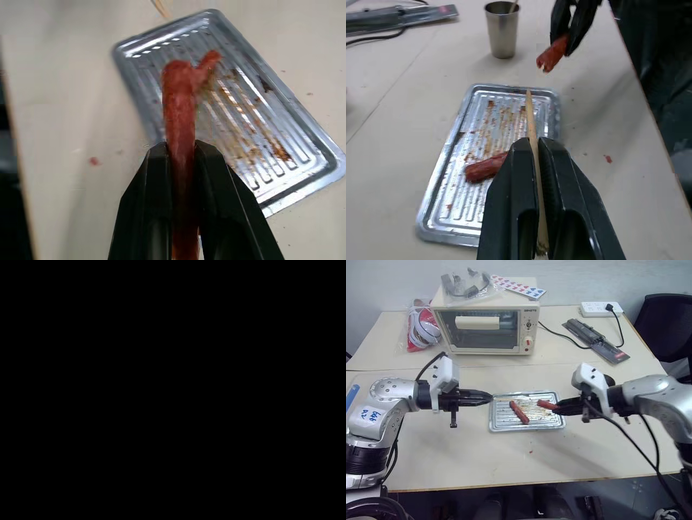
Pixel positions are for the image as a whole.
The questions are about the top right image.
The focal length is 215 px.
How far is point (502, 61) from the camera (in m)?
0.40
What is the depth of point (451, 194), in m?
0.23
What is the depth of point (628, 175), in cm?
24.5
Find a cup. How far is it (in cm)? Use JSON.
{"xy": [502, 27], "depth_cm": 36.5}
